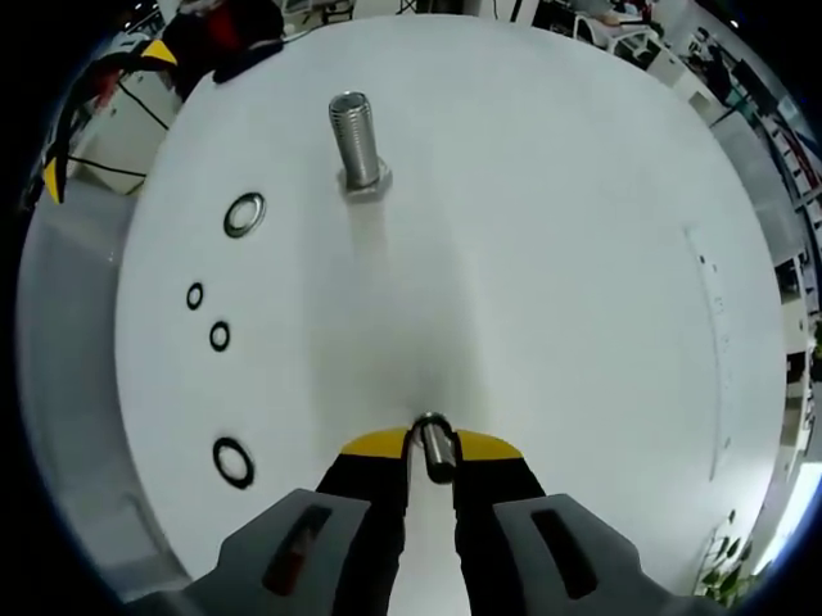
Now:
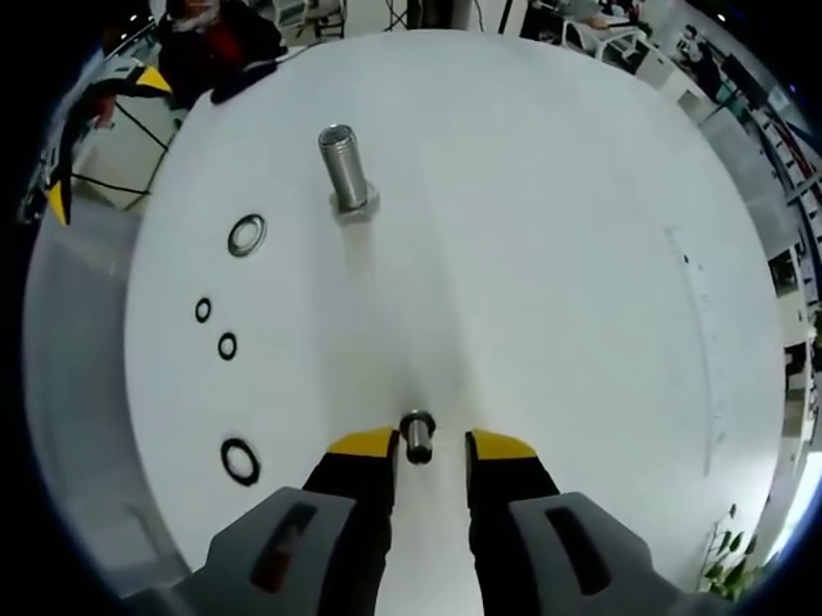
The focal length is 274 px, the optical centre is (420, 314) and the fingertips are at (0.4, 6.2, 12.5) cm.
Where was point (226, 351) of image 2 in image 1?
[218, 342]
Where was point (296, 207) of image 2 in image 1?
[299, 185]
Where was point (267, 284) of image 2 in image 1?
[265, 268]
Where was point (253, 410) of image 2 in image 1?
[245, 406]
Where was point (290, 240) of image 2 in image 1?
[292, 221]
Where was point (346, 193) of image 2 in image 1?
[356, 168]
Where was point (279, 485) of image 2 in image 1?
[290, 487]
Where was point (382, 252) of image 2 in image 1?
[392, 235]
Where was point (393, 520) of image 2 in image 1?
[406, 522]
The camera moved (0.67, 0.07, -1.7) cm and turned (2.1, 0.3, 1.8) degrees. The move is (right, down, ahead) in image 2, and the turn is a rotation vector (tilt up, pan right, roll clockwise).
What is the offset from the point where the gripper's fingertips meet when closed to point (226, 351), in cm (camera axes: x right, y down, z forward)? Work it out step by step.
Match in image 1: (218, 342)
Lens distortion: too large to triangulate
Depth ≈ 15.1 cm
Right of the camera ≈ -13.3 cm
Down from the camera ≈ 2.6 cm
Offset = (right, down, depth) − fingertips = (-13.3, 2.6, 15.1) − (0.4, 6.2, 12.5) = (-13.7, -3.6, 2.6) cm
Is that point where the fingertips would close? no
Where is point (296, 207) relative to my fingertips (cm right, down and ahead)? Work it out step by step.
Match in image 1: (299, 185)
Lens distortion: too large to triangulate
Depth ≈ 17.5 cm
Right of the camera ≈ -9.2 cm
Down from the camera ≈ -7.9 cm
Offset = (right, down, depth) − fingertips = (-9.2, -7.9, 17.5) − (0.4, 6.2, 12.5) = (-9.6, -14.1, 5.0) cm
Is that point where the fingertips would close? no
